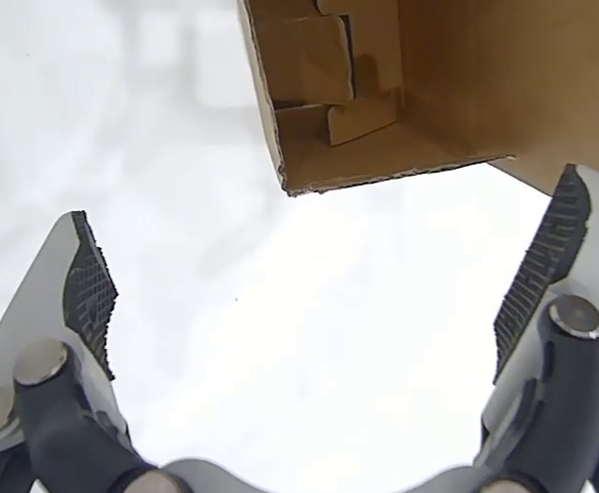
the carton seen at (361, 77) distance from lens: 24.8 centimeters.
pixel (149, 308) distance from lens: 30.6 centimeters.
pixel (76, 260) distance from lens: 10.7 centimeters.
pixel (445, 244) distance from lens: 31.0 centimeters.
